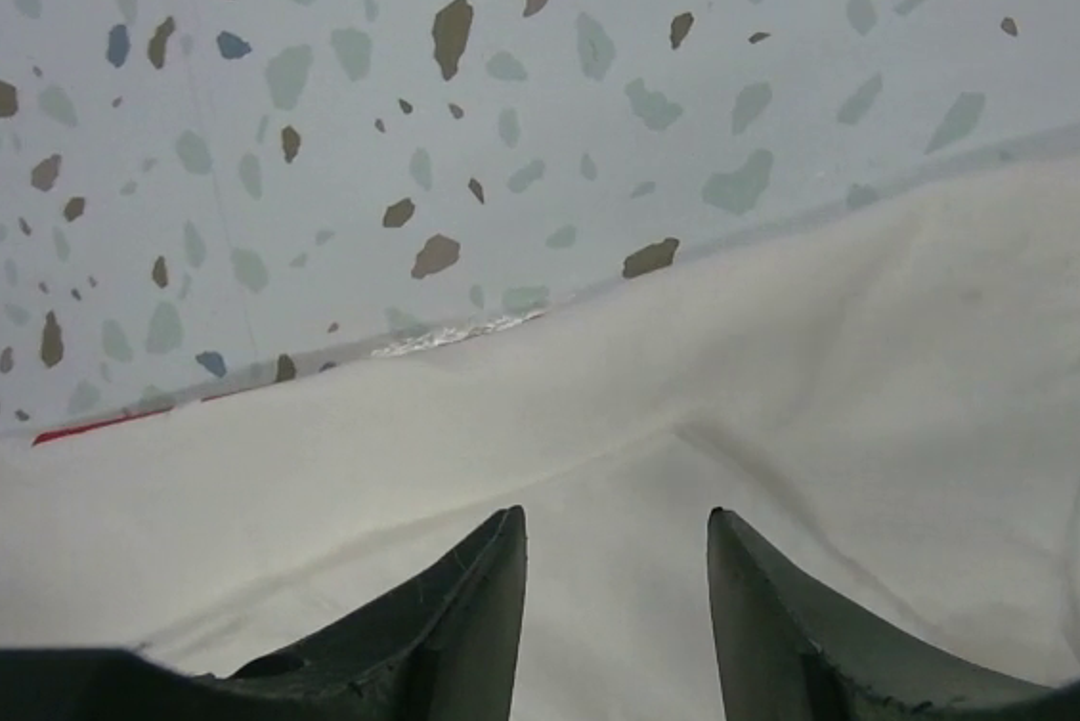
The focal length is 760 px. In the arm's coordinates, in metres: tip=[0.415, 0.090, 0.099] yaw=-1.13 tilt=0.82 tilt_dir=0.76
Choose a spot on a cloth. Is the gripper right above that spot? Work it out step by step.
Cloth: pixel (947, 389)
Where the gripper would land: (713, 465)
Offset right in the image ≈ 0.067 m
Offset up in the image ≈ 0.025 m
Image right, in the arm's axes = (cos(yaw), sin(yaw)) = (cos(-1.13), sin(-1.13)) = (0.427, -0.904)
Image up, in the arm's axes = (-sin(yaw), cos(yaw)) = (0.904, 0.427)
Move = offset right × image right + offset up × image up = 0.067 × (0.427, -0.904) + 0.025 × (0.904, 0.427) = (0.051, -0.050) m
New position = tip + move = (0.415, 0.090) + (0.051, -0.050) = (0.466, 0.040) m
Length of the move = √(0.051² + (-0.050)²) = 0.071 m
Lined up (within 0.02 m)? 0.071 ≥ 0.02, so no
